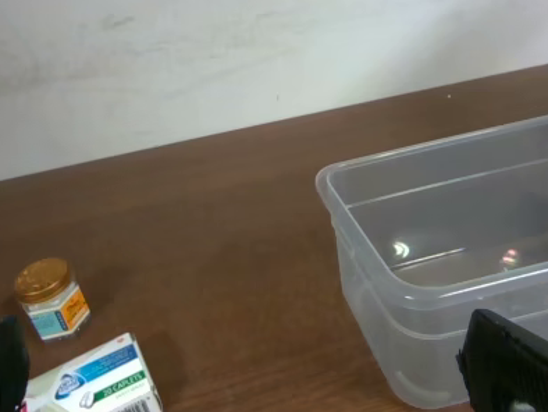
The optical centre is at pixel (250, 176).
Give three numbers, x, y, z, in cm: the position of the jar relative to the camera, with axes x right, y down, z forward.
(-13.9, 8.6, 31.4)
